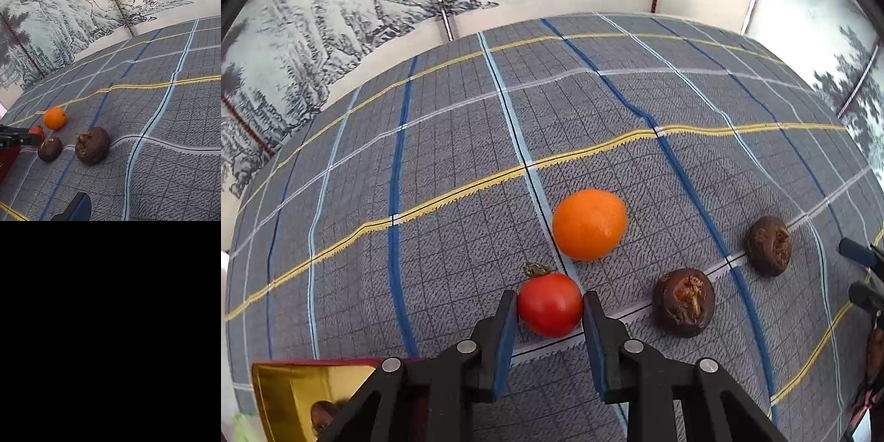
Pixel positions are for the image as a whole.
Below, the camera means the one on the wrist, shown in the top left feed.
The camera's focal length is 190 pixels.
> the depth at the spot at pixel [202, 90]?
Looks like 0.202 metres.
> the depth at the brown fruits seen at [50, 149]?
Looks like 0.249 metres.
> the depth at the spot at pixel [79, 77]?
Looks like 0.490 metres.
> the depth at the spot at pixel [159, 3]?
Looks like 0.574 metres.
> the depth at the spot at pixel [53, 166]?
Looks like 0.239 metres.
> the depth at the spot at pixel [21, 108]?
Looks like 0.625 metres.
